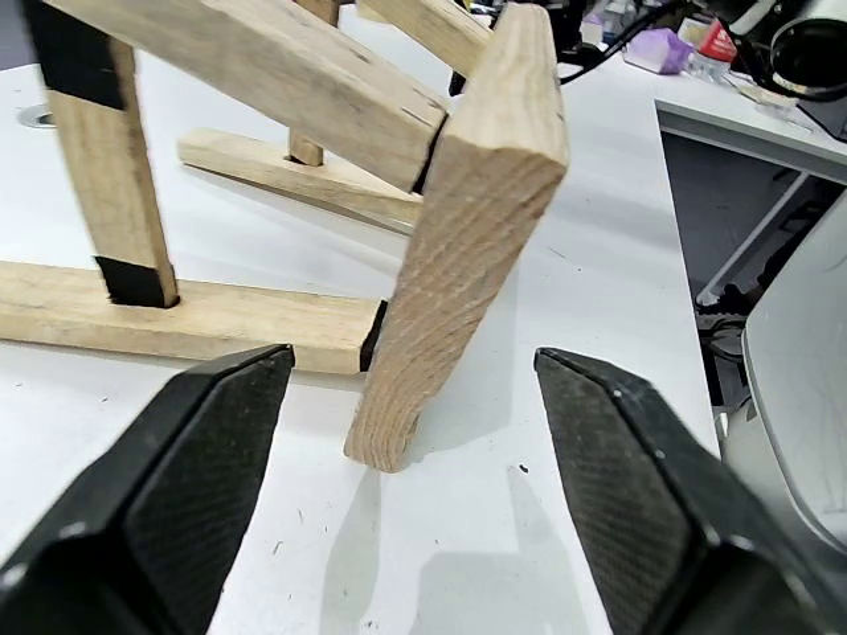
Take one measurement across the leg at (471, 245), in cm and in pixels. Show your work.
Real size ≈ 2.3 cm
Edge pixels: (420, 219), (511, 266)
Size in pixels = sqrt((511 - 420)^2 + (266 - 219)^2) = 102 px
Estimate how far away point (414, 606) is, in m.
0.137
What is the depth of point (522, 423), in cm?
19.4
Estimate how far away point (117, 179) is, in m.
0.141
